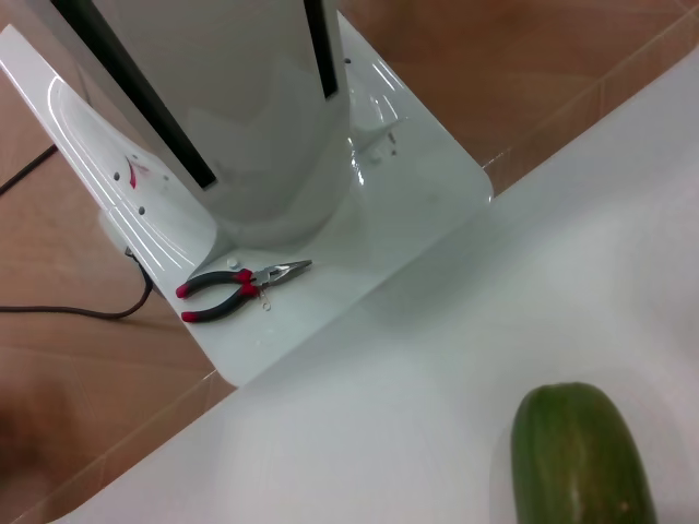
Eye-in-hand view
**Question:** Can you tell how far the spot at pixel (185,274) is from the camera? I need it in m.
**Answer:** 0.779 m.

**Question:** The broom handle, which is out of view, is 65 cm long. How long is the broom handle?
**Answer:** The broom handle is 65 cm long.

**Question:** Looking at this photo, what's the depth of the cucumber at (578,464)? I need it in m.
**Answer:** 0.203 m.

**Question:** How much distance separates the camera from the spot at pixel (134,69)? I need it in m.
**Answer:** 0.466 m.

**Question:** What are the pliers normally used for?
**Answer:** Gripping and bending small things

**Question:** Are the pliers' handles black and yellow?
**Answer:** No, the pliers' handles are black and red.

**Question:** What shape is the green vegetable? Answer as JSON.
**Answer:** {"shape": "elongated, rounded end"}

